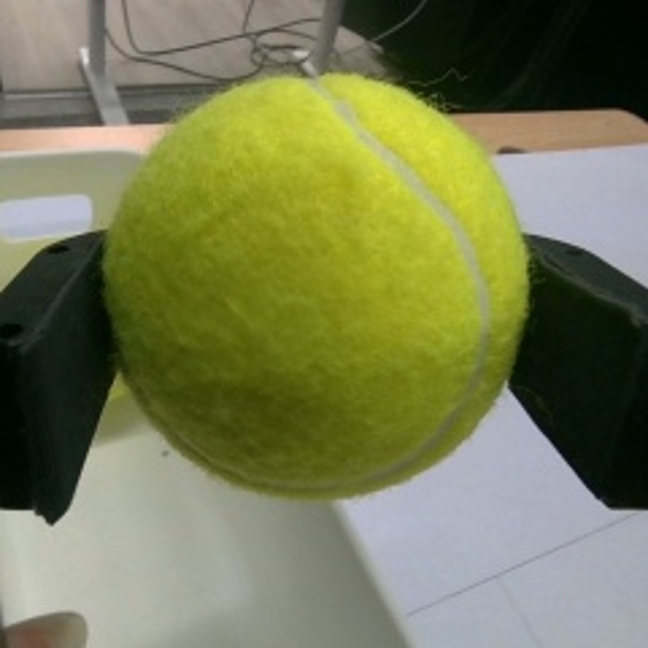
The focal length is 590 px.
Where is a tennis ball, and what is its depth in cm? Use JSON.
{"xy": [314, 263], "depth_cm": 6.2}
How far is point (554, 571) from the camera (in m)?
0.261
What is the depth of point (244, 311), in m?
0.064
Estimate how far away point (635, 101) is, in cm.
133.5
